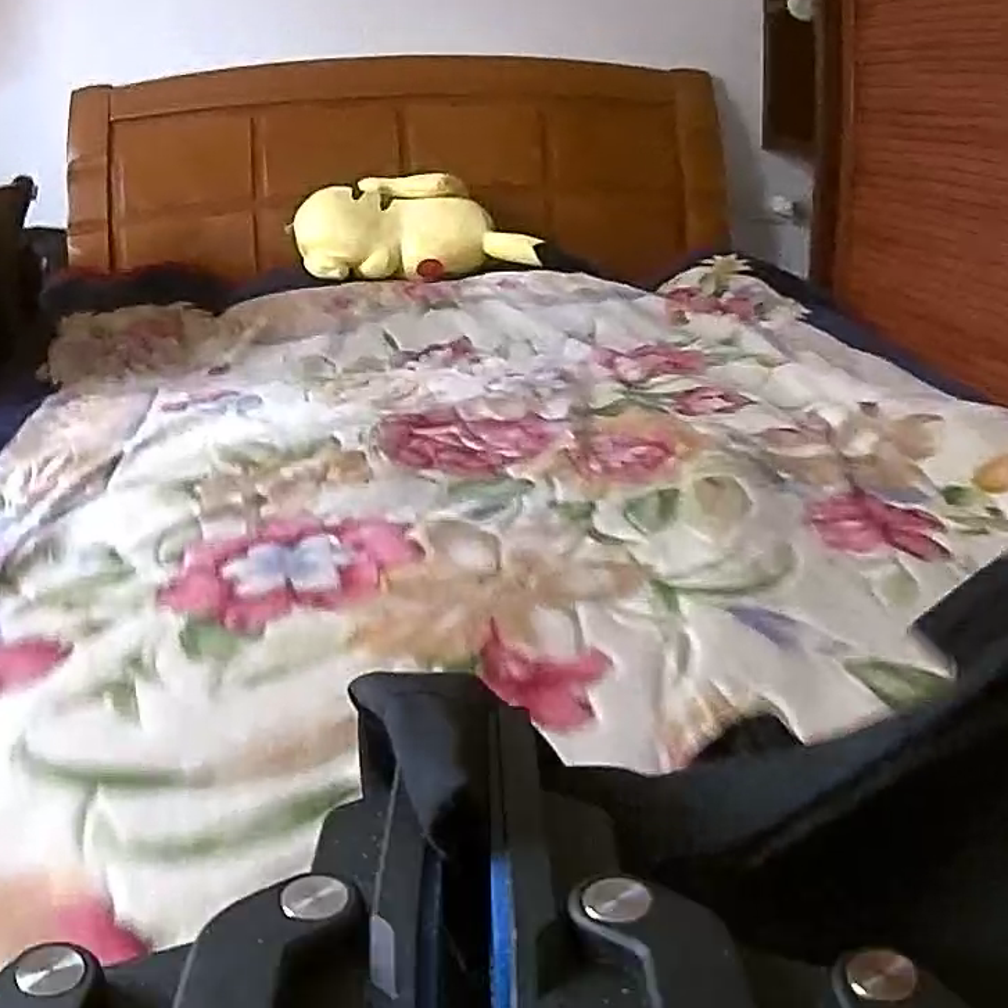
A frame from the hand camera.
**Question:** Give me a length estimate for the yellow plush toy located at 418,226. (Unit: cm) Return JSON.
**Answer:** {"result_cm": 36.6}

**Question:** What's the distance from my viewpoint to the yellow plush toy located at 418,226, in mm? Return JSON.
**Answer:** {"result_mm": 1472}

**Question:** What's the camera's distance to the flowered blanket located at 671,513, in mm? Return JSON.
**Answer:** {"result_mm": 710}

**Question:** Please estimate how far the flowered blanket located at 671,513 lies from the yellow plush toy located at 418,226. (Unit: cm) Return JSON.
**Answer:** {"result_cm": 96.0}

